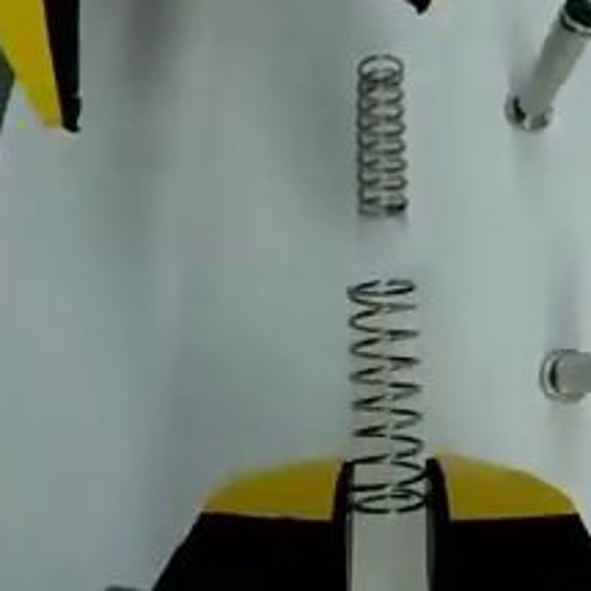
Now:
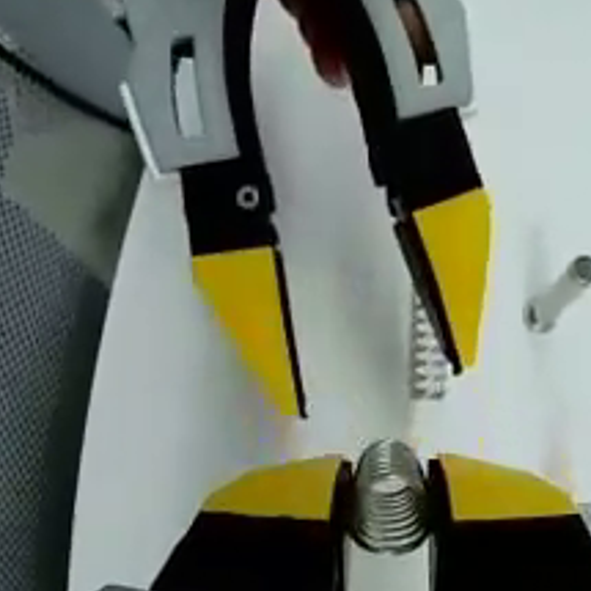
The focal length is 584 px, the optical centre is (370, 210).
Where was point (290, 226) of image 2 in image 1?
[206, 16]
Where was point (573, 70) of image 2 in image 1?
out of view
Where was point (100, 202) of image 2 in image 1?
out of view
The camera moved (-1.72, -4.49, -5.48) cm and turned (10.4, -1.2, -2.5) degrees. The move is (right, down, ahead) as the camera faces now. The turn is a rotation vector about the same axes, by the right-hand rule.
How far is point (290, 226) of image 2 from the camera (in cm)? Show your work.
In image 1: (206, 16)
Lens distortion: too large to triangulate
Estimated depth ≈ 27.3 cm
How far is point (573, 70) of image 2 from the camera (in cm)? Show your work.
In image 1: out of view, so can't triangulate
Estimated depth ≈ 33.3 cm
